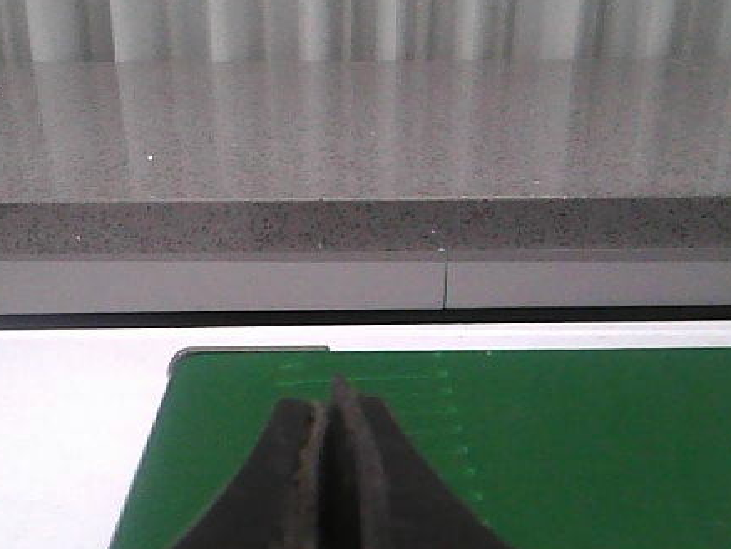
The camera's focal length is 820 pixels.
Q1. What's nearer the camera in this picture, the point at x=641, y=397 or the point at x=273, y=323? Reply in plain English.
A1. In the comparison between the point at x=641, y=397 and the point at x=273, y=323, the closer to the camera is the point at x=641, y=397.

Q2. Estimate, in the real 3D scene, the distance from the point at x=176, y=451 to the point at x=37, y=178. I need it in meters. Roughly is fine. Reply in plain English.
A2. In the real scene, the point at x=176, y=451 and the point at x=37, y=178 are separated by 0.34 m, point to point.

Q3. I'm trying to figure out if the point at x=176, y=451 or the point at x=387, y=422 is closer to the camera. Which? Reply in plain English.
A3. Comparing the point at x=176, y=451 with the point at x=387, y=422, the nearer to the camera is the point at x=387, y=422.

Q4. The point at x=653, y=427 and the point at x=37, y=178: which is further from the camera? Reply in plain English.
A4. When the point at x=653, y=427 and the point at x=37, y=178 are compared by camera distance, the farther is the point at x=37, y=178.

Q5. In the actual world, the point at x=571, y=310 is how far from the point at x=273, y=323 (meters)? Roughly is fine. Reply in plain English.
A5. The 3D distance between the point at x=571, y=310 and the point at x=273, y=323 comes to 0.22 m.

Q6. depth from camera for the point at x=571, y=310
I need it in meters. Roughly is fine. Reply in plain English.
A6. The depth of the point at x=571, y=310 is 0.61 m.

